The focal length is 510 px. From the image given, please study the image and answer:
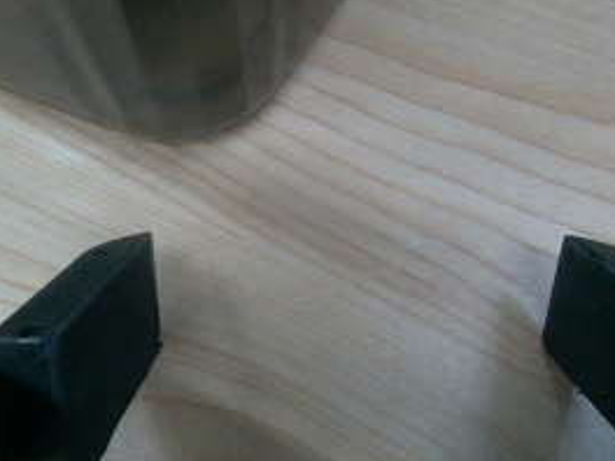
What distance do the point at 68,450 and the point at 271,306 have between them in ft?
0.164

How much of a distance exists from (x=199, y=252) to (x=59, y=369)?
0.174ft

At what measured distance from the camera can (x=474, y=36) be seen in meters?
0.144

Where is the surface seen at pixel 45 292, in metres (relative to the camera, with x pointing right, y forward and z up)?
(-0.036, 0.068, -0.008)

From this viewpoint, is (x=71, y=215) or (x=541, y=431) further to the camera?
(x=71, y=215)

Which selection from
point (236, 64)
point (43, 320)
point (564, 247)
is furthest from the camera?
point (236, 64)

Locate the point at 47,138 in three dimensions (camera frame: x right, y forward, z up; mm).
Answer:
(-65, 126, 23)

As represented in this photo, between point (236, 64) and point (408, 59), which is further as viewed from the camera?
point (408, 59)

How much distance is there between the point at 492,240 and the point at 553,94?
50 millimetres

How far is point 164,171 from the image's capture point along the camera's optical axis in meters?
0.121

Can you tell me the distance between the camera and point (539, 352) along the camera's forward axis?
10.0cm

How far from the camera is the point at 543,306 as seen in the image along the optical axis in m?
0.105

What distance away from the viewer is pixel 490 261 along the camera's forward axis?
10.9 cm

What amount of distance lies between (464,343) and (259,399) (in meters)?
0.042

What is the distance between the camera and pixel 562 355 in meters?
0.088

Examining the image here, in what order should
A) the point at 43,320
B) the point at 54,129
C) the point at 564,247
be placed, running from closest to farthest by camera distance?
the point at 43,320, the point at 564,247, the point at 54,129

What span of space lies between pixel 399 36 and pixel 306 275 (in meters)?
0.079

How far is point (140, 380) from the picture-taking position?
87 millimetres

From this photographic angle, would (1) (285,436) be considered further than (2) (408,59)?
No

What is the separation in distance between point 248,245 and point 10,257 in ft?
0.172

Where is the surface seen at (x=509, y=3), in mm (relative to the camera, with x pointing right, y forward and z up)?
(60, 152, 67)

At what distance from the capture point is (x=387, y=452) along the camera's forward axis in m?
0.090

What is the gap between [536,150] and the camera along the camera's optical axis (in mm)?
124
